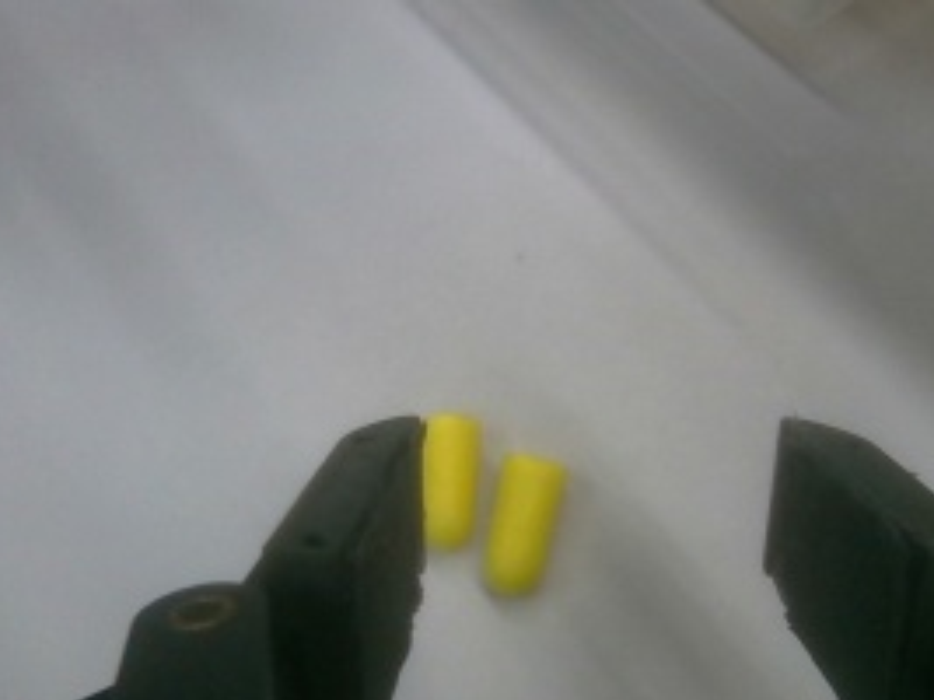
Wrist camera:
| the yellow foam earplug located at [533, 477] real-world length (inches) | 1 |
